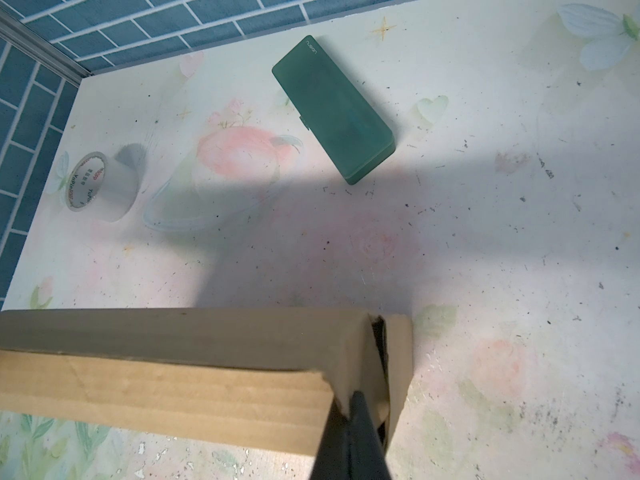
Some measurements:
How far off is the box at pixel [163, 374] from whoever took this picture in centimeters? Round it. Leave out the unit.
10
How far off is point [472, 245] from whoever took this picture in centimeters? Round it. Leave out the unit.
25
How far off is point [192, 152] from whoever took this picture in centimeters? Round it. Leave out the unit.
45
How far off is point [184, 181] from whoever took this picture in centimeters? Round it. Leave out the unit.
44
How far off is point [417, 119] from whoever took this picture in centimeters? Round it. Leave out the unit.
31
